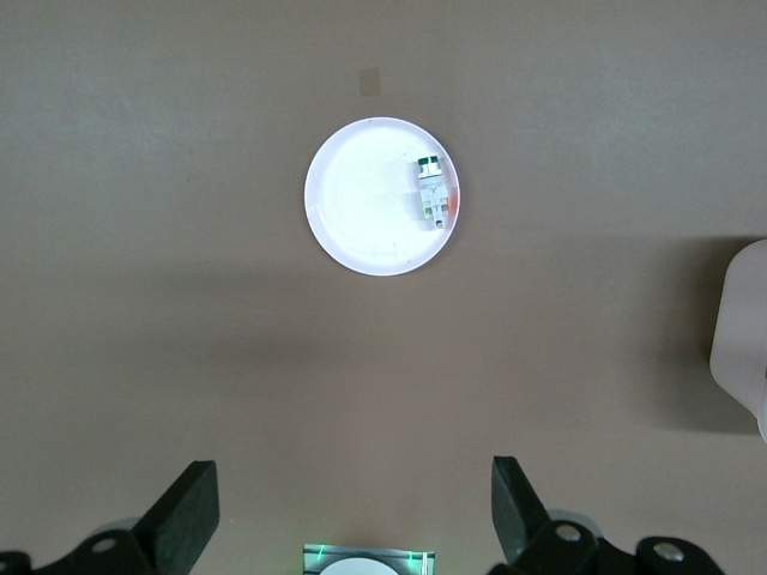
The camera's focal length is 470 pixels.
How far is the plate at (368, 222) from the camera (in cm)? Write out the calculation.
Physical size ≈ 18.7 cm
Opposite edges: (382, 117), (382, 274)
Apparent size = 274 - 117 = 157 px
Distance from the camera = focal length * physical size / apparent size = 470 * 18.7 / 157 = 56.0 cm
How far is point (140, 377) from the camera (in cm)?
64.7
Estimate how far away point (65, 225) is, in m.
0.60
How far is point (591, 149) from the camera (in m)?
0.54
